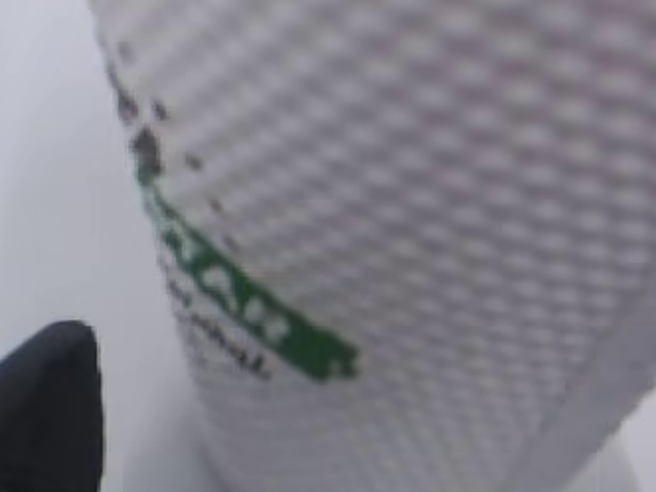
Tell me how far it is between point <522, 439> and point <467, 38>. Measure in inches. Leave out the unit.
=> 2.3
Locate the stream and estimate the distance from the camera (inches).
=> Stream not visible
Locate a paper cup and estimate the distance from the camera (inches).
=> <455, 131>, 2.3 inches
